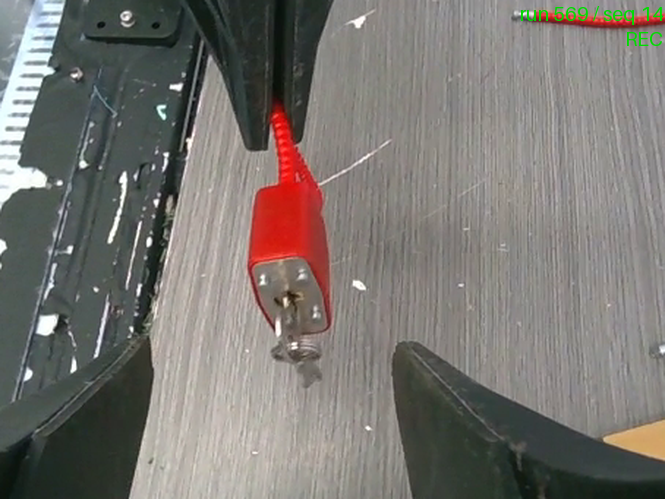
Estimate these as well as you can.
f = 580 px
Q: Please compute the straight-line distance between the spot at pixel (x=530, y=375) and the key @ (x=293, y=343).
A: 20.2 centimetres.
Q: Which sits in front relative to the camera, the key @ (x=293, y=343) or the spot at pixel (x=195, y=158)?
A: The key @ (x=293, y=343).
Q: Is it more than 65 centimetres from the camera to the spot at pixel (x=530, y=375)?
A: No.
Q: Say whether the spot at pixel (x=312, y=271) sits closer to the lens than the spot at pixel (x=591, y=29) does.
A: Yes.
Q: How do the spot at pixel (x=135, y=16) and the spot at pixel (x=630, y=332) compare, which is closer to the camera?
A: The spot at pixel (x=630, y=332).
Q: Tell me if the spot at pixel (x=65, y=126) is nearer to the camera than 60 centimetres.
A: Yes.
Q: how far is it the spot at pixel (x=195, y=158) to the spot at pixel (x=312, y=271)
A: 24.3 centimetres.
